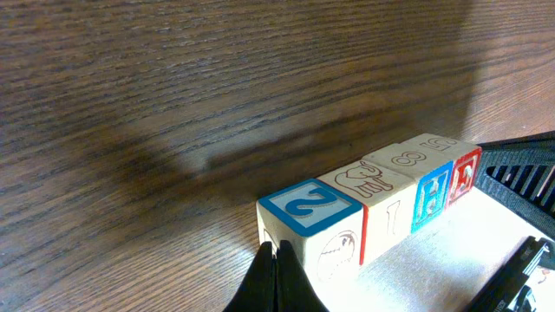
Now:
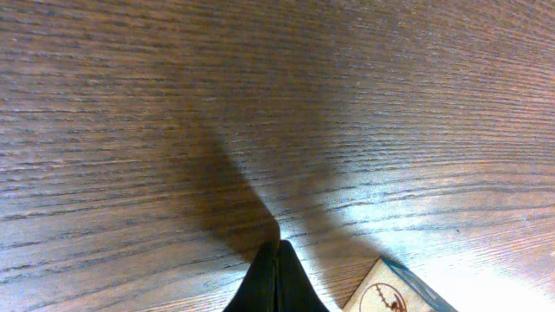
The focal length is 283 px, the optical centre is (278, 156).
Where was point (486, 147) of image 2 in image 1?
[344, 43]
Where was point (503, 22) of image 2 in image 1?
out of view
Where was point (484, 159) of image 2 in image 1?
[347, 58]
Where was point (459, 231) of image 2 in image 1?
[353, 145]
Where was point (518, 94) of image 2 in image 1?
out of view
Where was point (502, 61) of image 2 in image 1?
out of view
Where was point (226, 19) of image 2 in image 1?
out of view
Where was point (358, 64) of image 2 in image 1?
out of view
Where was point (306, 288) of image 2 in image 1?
on the gripper
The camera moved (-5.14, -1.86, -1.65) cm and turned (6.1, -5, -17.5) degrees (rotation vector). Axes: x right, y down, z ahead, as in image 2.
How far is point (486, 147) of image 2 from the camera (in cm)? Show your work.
Same point in image 1: (344, 43)
Lens distortion: small
With the camera's turn undone = (344, 43) rotated by (-6.1, 5, 17.5) degrees = (394, 102)
Parallax in x = 394 - 486 = -92 px
Pixels from centre = 394 - 278 = 116 px
Depth = (focal length * move right - pixels from centre * move ahead) / parallax = (283 * (-5.14) - 116 * (-1.65)) / (-92) = (-1454.62 - (-191.4)) / (-92) = -1263.22 / (-92) = 13.7 cm
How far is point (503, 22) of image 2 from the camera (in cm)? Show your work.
Same point in image 1: out of view, so can't triangulate
Estimated depth ≈ 10.8 cm
